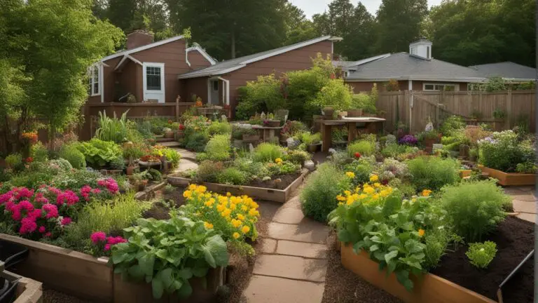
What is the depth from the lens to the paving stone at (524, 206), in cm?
594.1
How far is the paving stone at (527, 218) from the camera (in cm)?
531.6
